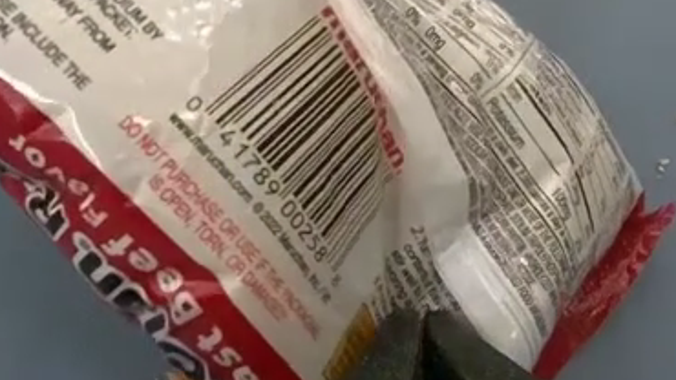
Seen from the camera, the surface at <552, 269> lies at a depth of 10.9cm.
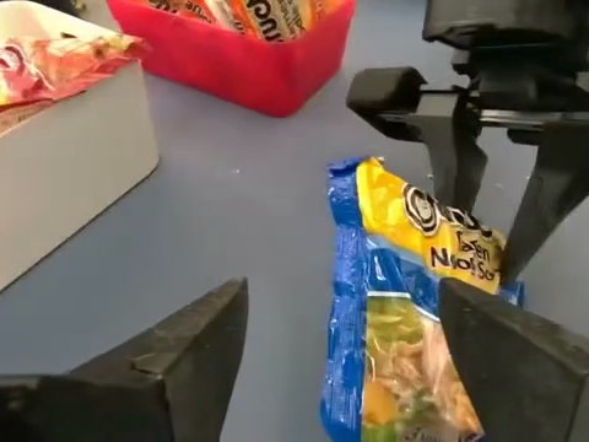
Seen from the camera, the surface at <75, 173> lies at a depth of 23.3cm.
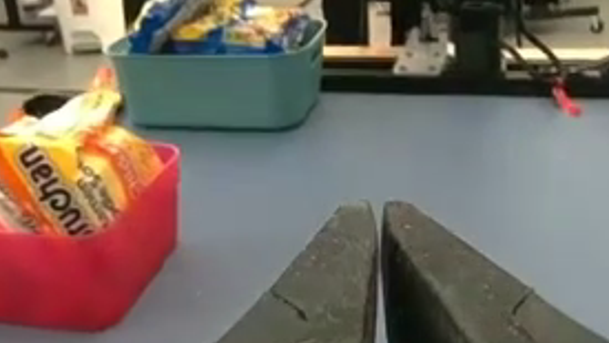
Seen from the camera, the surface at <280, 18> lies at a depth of 67.3cm.
